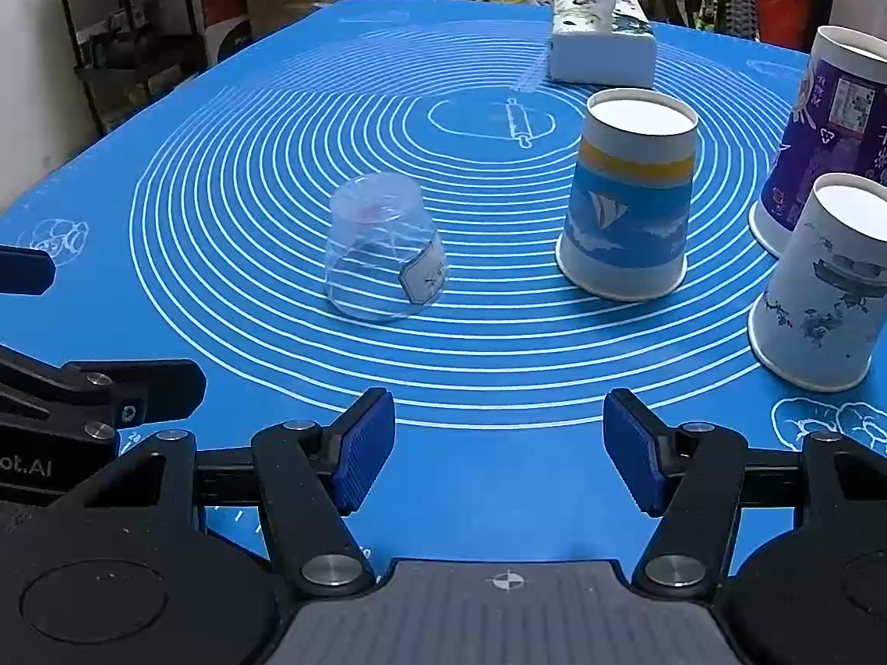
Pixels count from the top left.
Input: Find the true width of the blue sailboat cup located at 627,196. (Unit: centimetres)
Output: 5.7 centimetres
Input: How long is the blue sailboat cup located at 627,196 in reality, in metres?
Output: 0.103 metres
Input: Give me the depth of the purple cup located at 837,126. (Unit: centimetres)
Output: 25.6 centimetres
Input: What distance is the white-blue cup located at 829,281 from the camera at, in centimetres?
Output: 21.0 centimetres
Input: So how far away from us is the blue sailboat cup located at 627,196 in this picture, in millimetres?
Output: 254 millimetres
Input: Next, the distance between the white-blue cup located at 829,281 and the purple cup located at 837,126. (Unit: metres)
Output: 0.097 metres
